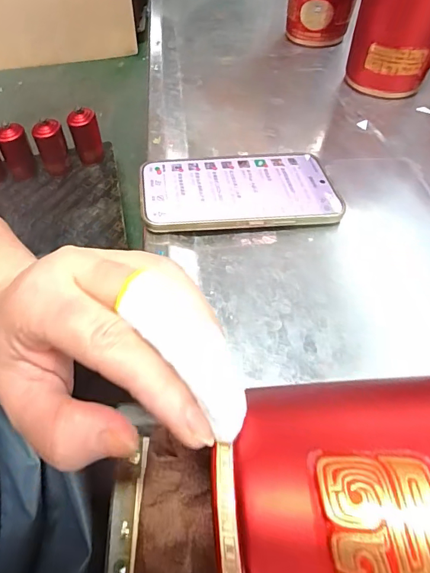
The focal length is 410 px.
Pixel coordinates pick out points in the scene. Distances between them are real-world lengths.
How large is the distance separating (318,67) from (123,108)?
1.245m

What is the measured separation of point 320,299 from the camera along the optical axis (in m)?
0.312

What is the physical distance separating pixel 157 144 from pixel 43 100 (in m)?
1.484

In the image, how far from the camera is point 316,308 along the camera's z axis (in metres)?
0.309

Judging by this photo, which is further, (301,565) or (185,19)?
(185,19)

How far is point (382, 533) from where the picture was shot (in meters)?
0.140

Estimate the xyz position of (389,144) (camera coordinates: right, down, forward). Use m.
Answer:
(0.162, -0.139, 0.399)

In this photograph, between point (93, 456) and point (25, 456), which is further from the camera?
point (25, 456)

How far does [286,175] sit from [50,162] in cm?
91.2

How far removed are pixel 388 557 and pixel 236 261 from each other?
0.654 feet

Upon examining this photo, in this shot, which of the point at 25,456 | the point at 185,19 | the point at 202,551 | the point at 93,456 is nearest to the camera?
the point at 93,456

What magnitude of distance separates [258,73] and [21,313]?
0.423 meters

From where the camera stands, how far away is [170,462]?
20.8cm

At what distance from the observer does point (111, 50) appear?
1572mm

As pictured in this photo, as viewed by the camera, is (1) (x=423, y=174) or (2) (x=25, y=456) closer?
(2) (x=25, y=456)

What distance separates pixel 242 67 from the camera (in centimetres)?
47.1

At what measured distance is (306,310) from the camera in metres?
0.306

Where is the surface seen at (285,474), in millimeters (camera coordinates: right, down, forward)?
(19, 54, 164)

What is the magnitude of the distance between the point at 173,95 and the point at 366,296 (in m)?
0.282

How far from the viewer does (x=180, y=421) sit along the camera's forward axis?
0.155 meters

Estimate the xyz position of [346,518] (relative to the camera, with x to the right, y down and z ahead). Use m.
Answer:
(0.032, 0.055, 0.142)

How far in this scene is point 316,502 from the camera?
14.6 centimetres

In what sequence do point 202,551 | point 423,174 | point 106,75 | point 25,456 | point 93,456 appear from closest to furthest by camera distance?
point 93,456, point 202,551, point 25,456, point 423,174, point 106,75
